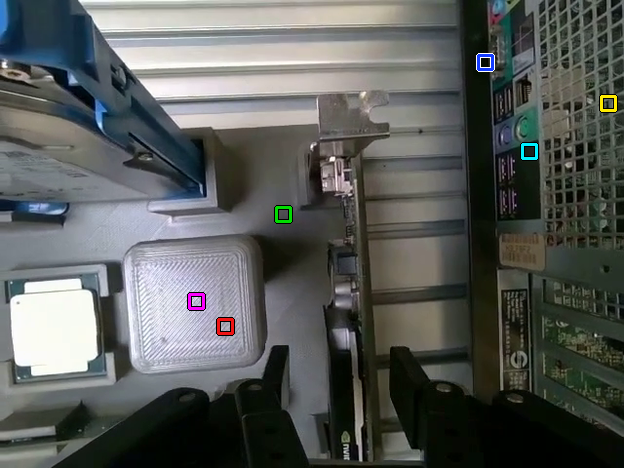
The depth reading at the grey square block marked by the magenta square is 3 inches.
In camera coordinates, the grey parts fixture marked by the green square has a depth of 9 inches.
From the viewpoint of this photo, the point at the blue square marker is 8 inches away.
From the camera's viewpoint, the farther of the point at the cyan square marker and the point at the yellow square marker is the point at the cyan square marker.
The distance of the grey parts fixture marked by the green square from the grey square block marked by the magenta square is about 6 inches.
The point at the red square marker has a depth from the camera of 3 inches.
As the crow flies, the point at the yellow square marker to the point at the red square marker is 6 inches.
